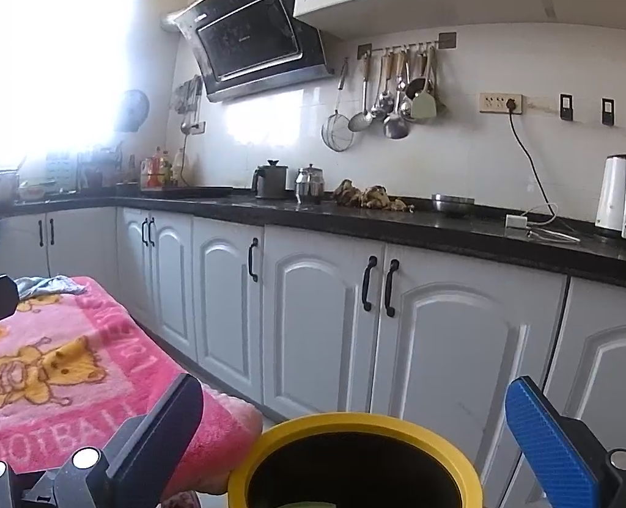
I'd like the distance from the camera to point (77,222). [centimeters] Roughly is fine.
It's about 168 centimeters away.
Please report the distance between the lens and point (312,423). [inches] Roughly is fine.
18 inches.
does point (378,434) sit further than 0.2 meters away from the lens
Yes.
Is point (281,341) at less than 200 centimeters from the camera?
Yes.
